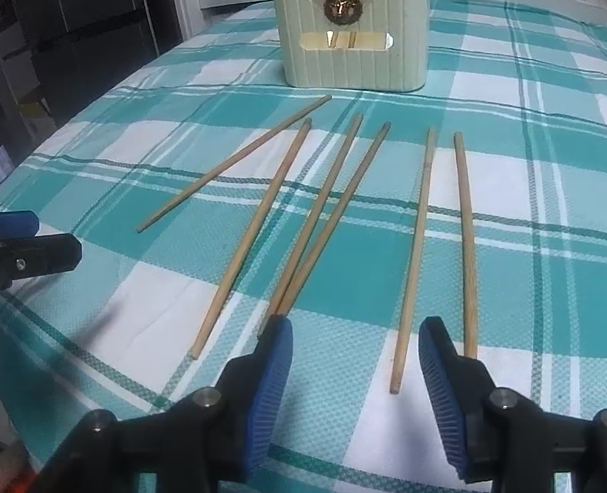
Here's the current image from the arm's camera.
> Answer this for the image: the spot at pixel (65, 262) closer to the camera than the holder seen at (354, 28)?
yes
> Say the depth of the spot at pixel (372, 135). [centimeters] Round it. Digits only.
32
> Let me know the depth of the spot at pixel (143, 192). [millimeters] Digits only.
308
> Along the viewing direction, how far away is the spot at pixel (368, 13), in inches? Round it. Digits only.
12
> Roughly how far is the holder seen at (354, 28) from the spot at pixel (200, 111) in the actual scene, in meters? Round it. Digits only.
0.19
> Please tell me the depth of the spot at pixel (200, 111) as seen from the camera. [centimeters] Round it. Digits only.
40
